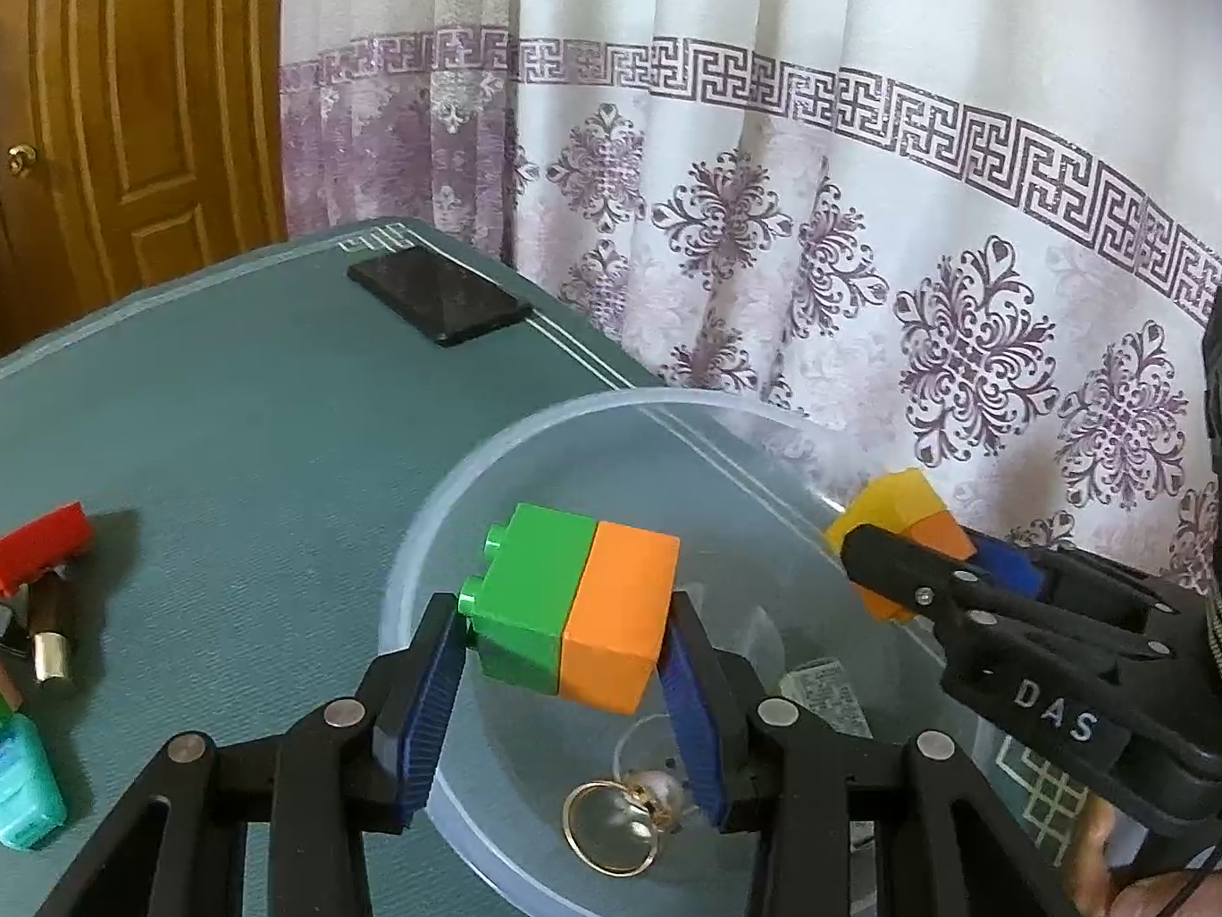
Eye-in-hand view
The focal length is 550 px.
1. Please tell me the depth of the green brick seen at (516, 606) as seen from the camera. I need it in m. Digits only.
0.107
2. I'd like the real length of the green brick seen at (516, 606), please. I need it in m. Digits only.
0.040
